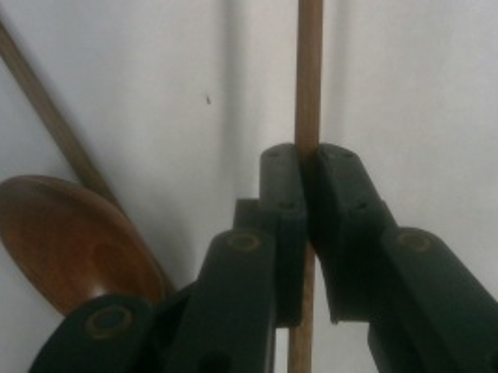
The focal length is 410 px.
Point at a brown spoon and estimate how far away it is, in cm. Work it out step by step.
Position in the image: (77, 247)
Edges: (28, 278), (120, 214)
Size in pixels = √((120 − 28)² + (278 − 214)²) = 112 px
Physical size ≈ 3.2 cm
Distance = focal length × physical size ÷ size in pixels = 410 × 3.2 ÷ 112 = 11.7 cm
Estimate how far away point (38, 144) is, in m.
0.129
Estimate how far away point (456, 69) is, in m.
0.154
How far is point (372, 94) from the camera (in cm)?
14.8
